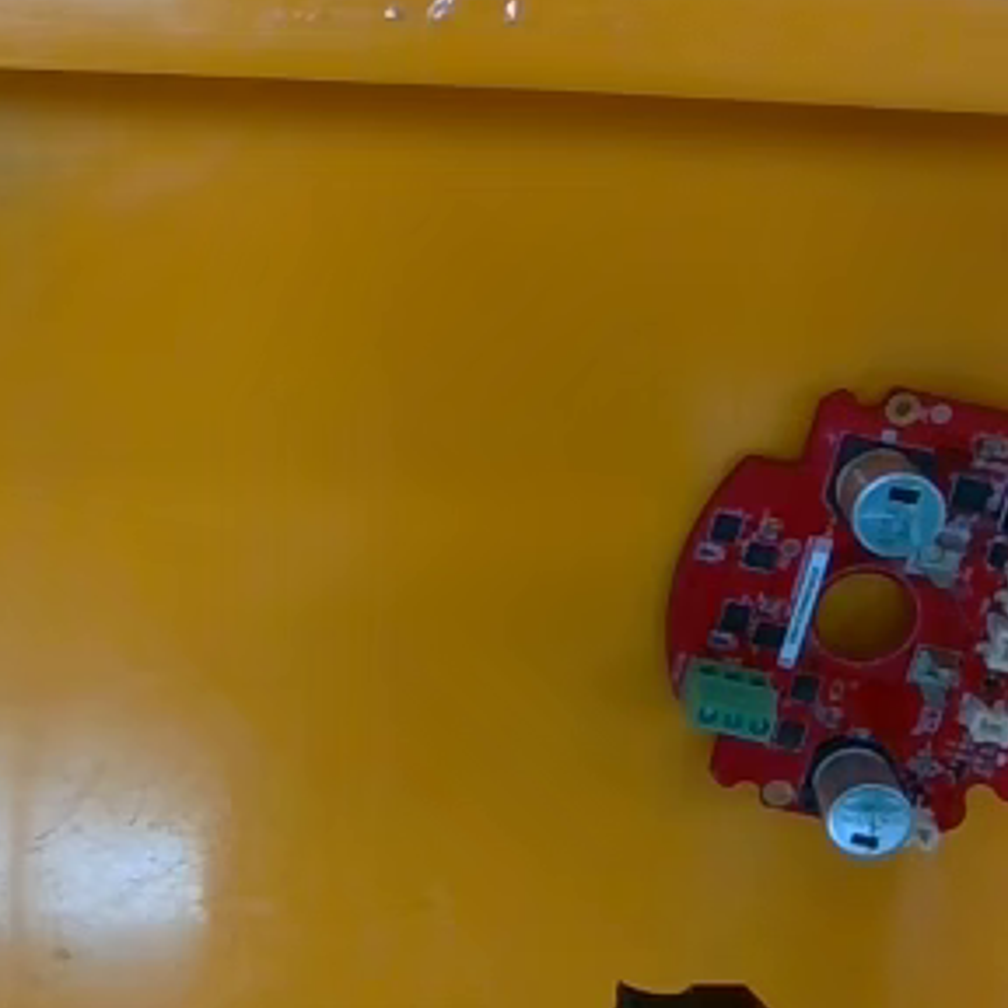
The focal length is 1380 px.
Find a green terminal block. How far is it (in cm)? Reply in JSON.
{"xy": [712, 694], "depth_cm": 26.4}
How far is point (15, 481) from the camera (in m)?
0.26
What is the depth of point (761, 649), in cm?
27.1
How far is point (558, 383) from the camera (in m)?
0.26
